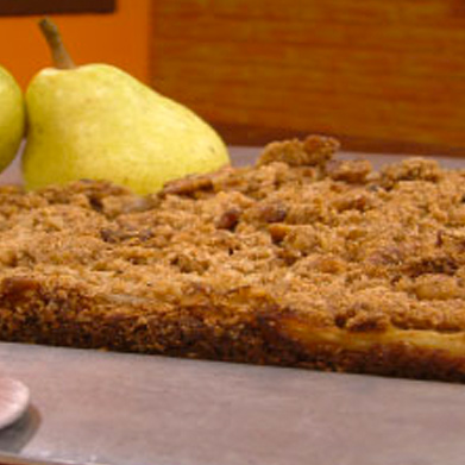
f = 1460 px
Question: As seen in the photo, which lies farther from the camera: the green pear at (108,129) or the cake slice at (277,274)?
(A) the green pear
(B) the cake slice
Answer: A

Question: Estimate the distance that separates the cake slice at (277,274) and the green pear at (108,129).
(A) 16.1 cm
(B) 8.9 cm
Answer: A

